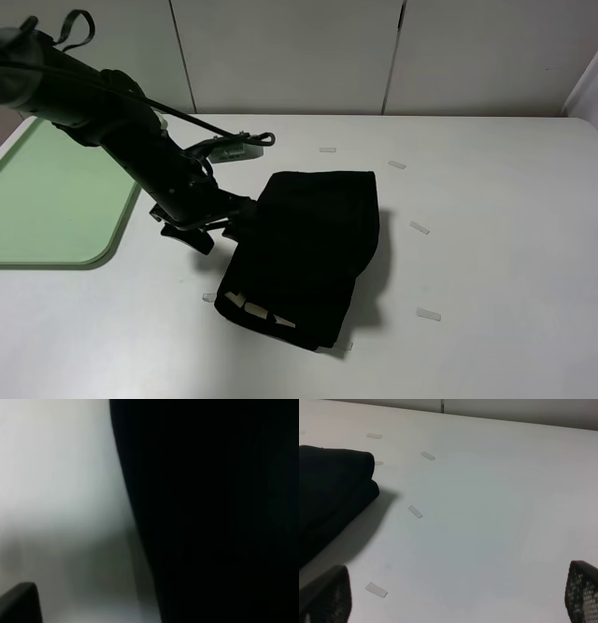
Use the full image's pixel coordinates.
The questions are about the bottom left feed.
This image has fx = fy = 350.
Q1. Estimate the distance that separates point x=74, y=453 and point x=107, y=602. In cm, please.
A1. Close to 6.6 cm.

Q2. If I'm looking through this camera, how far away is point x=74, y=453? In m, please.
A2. Approximately 0.134 m.

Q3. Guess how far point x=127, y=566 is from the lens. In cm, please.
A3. Estimated at 15.5 cm.

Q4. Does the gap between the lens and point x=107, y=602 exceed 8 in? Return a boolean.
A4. False

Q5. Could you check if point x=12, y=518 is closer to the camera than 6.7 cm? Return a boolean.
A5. False

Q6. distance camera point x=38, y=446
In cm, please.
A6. I'd say 12.7 cm.

